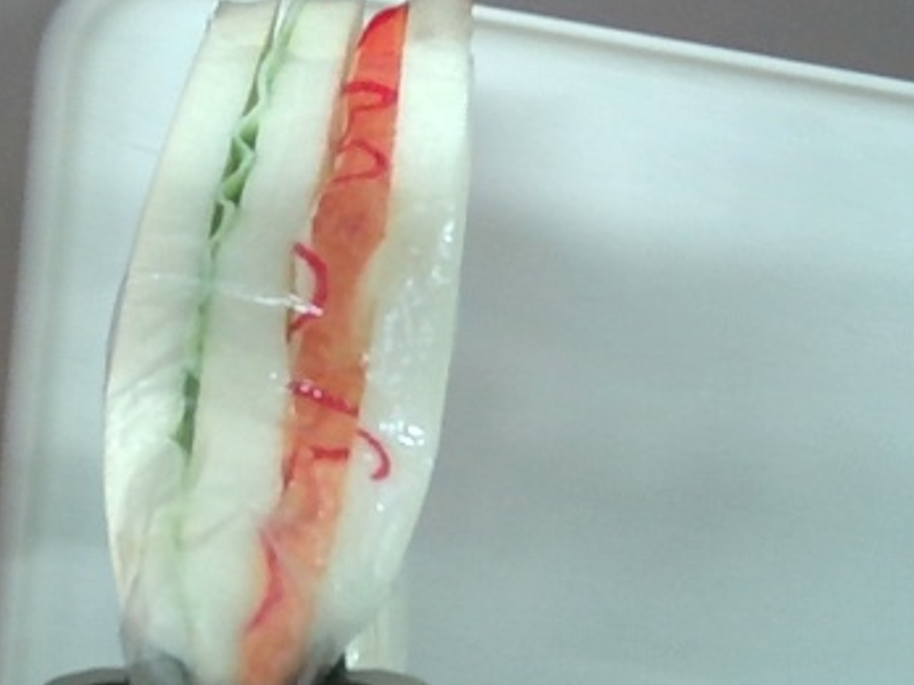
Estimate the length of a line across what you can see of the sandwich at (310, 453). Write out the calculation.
Real size ≈ 4.2 cm
Edge pixels: (107, 434), (432, 465)
Apparent size = √((432 - 107)² + (465 - 434)²) = 326 px
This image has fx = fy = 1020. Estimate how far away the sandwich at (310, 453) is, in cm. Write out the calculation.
Distance = focal length × real size / apparent size = 1020 × 4.2 / 326 = 13.1 cm
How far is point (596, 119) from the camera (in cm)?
27.0
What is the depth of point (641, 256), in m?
0.278
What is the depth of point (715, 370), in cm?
28.4
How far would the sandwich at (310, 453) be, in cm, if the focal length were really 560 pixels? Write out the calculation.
Distance = focal length × real size / apparent size = 560 × 4.2 / 326 = 7.2 cm
